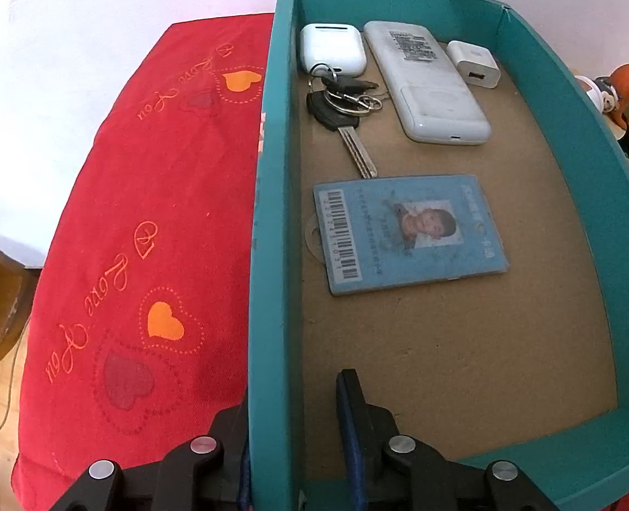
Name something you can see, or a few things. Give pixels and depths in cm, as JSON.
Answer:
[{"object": "earbud case", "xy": [332, 48], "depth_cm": 18.6}, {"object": "teal tray", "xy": [271, 231], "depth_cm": 9.4}]

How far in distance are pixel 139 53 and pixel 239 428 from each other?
1.190ft

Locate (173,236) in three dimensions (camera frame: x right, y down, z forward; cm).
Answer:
(-6.5, -1.0, 14.9)

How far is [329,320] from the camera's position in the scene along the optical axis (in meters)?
0.134

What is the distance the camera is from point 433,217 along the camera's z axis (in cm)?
15.1

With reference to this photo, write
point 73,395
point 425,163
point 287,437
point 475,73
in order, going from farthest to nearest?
point 475,73 → point 425,163 → point 73,395 → point 287,437

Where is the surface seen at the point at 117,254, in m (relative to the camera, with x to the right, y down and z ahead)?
(-0.095, -0.003, 0.145)

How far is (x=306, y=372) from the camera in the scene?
4.92 inches

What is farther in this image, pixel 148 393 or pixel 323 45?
pixel 323 45

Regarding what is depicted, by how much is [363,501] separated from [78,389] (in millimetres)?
131

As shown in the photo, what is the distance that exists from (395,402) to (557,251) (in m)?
0.122

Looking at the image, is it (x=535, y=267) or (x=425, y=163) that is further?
(x=425, y=163)

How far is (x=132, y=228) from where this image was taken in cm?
15.1

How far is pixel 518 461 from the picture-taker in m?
0.098

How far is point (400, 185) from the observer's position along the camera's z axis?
157 mm

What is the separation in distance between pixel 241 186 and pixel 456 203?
10.5 cm

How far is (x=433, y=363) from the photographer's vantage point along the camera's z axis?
127mm

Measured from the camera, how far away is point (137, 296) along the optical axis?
0.136 metres
